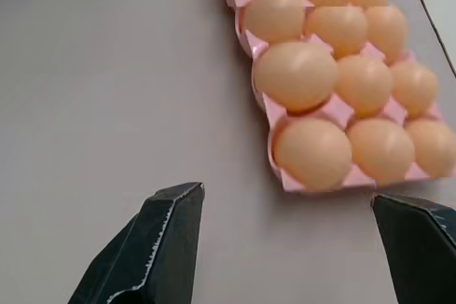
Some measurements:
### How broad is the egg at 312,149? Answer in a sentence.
Measured across, the egg at 312,149 comes to 4.2 cm.

